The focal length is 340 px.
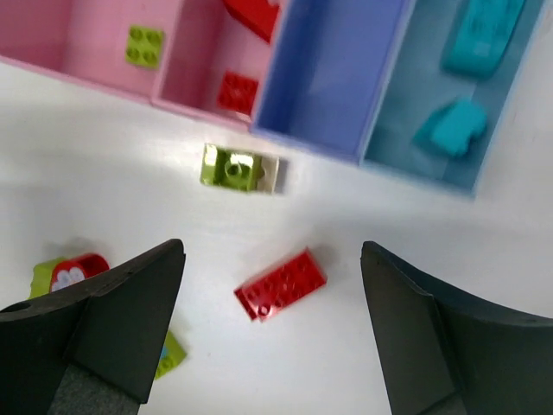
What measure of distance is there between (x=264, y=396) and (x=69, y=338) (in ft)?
0.961

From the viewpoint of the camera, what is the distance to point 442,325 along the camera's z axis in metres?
0.073

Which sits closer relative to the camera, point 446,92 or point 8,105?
point 446,92

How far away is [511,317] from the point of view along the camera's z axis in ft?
0.220

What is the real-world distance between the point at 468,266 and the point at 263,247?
6.81 inches

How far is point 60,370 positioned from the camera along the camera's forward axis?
2.75 inches

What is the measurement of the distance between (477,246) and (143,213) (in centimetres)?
29.7

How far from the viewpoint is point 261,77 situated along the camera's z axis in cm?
29.0

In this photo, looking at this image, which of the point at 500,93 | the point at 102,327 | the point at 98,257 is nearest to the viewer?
the point at 102,327

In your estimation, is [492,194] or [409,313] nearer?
[409,313]

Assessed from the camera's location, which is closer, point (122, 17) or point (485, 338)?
point (485, 338)

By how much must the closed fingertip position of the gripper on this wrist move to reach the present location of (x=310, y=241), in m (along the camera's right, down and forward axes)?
(0.029, 0.013, 0.149)

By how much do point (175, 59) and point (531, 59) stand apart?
0.267 m

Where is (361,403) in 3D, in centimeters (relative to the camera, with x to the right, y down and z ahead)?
(7.0, 17.9, 30.4)

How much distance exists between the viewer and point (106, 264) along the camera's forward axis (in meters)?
0.336

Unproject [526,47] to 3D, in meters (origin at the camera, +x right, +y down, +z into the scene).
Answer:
(0.140, -0.091, 0.194)

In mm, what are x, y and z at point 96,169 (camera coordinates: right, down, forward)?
(-183, -34, 329)

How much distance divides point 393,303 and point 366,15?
0.249 metres

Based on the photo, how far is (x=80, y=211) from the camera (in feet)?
1.103

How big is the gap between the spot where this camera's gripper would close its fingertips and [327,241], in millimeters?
153

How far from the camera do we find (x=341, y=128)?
0.282 metres

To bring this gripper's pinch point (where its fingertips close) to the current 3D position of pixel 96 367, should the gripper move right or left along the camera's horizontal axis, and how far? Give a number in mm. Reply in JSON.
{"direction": "left", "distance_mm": 40}

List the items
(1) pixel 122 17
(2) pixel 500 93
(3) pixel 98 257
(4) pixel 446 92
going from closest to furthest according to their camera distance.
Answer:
1. (2) pixel 500 93
2. (4) pixel 446 92
3. (1) pixel 122 17
4. (3) pixel 98 257

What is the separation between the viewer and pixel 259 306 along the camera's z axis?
27.5 centimetres

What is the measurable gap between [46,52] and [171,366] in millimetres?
308

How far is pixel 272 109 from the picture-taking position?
249 mm

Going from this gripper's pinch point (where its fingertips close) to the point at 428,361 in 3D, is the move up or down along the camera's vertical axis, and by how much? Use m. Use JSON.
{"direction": "down", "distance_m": 0.018}
